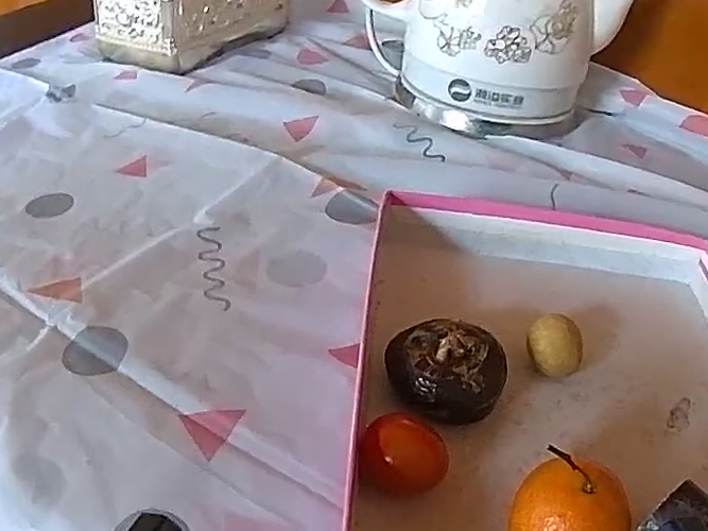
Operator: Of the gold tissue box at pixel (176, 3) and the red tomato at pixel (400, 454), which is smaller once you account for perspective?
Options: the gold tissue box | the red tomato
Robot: the red tomato
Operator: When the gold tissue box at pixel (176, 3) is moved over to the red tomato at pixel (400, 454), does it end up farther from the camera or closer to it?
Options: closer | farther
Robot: closer
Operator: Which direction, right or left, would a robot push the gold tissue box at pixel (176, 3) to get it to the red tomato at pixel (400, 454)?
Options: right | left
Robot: right
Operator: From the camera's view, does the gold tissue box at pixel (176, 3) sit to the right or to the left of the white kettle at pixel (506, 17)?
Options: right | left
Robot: left
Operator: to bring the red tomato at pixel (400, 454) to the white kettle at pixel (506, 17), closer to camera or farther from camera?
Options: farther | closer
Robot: farther
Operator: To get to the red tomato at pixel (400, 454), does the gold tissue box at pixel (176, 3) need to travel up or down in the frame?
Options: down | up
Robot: down
